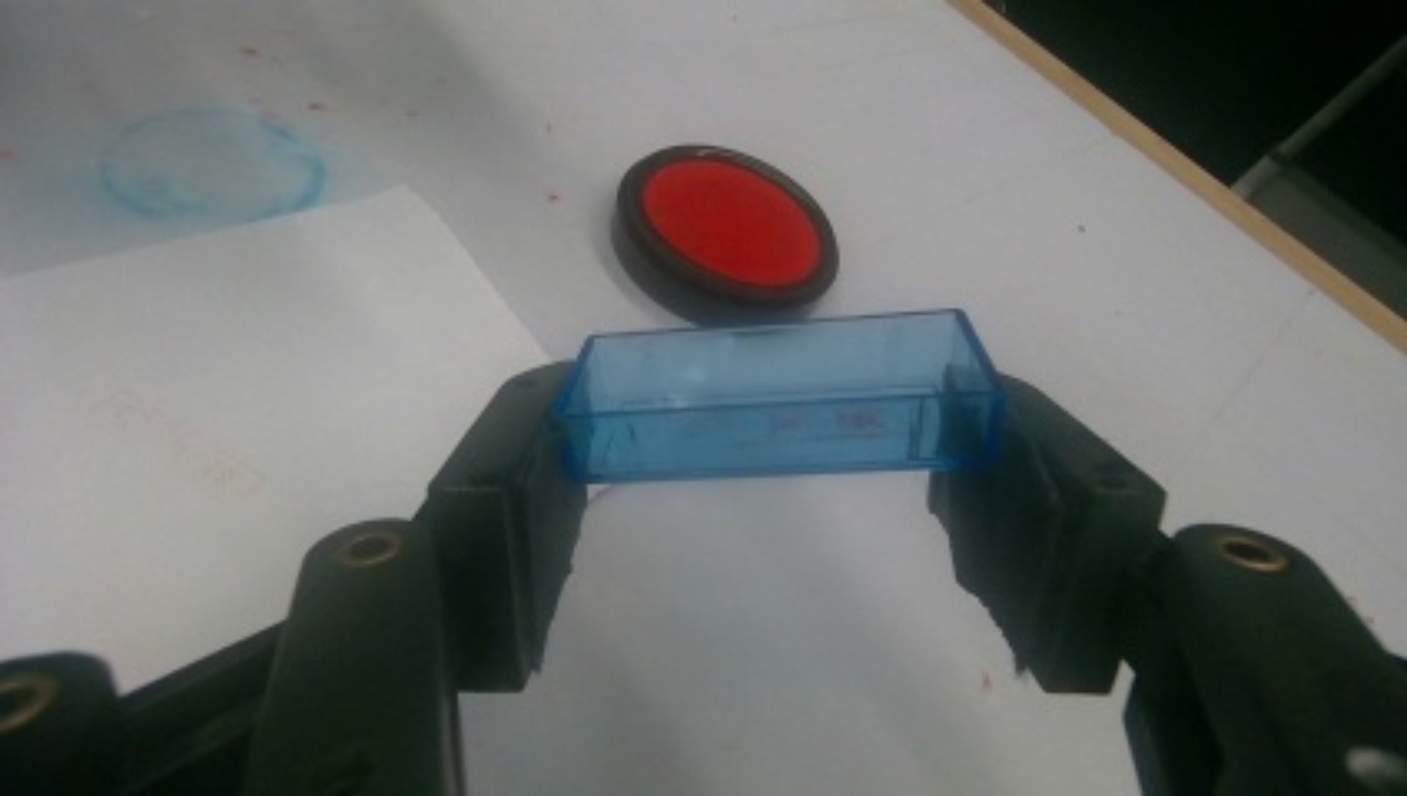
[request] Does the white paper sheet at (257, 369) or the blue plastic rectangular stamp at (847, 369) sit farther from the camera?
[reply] white paper sheet
